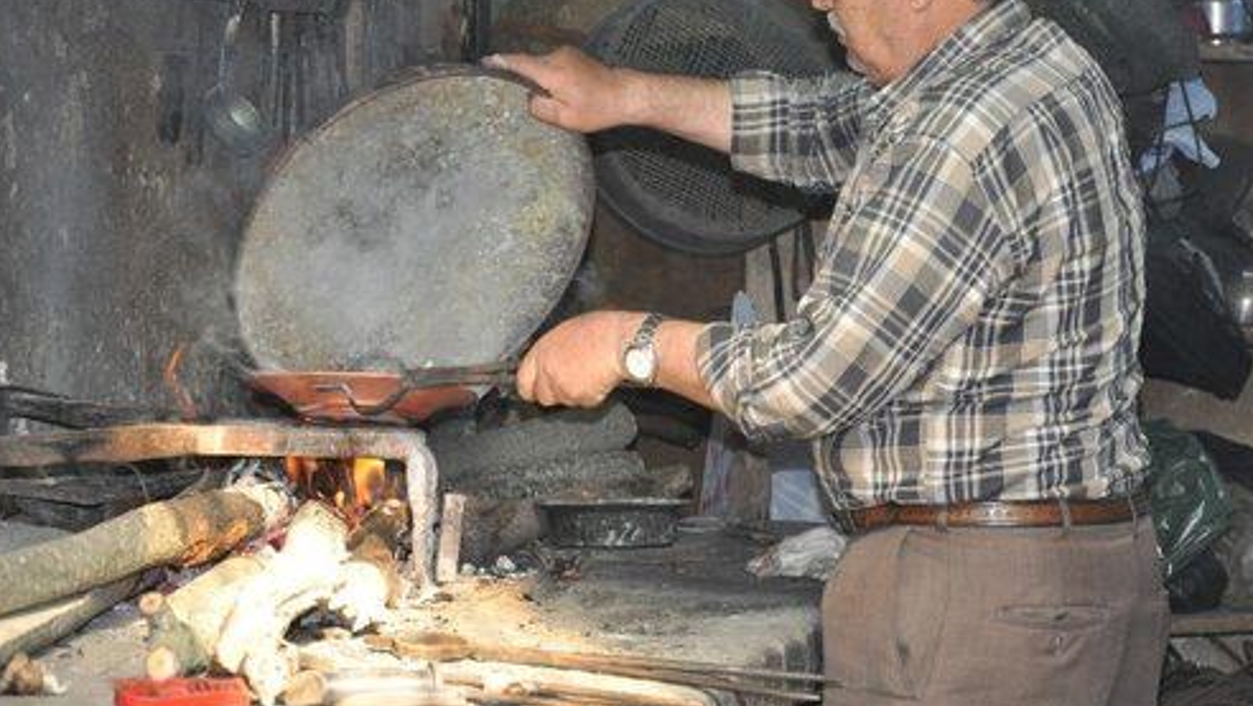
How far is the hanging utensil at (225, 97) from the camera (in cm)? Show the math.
Endpoints: (226, 17), (251, 154)
Physical size ≈ 29.8 cm
Size in the image = √((251 - 226)² + (154 - 17)²) = 139 px
Focal length ≈ 2250 px
Distance = focal length × physical size / size in the image = 2250 × 29.8 / 139 = 482.4 cm
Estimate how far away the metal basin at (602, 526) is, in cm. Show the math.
Endpoints: (542, 521), (683, 517)
Physical size ≈ 31.0 cm
Size in the image = √((683 - 542)² + (521 - 517)²) = 141 px
Distance = focal length × physical size / size in the image = 2250 × 31.0 / 141 = 494.7 cm
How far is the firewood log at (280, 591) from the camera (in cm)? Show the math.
Endpoints: (330, 508), (240, 677)
Physical size ≈ 30.1 cm
Size in the image = √((330 - 240)² + (677 - 508)²) = 191 px
Distance = focal length × physical size / size in the image = 2250 × 30.1 / 191 = 354.6 cm
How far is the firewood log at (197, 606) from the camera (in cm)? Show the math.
Endpoints: (144, 674), (268, 553)
Physical size ≈ 25.9 cm
Size in the image = √((268 - 144)² + (674 - 553)²) = 173 px
Distance = focal length × physical size / size in the image = 2250 × 25.9 / 173 = 336.8 cm
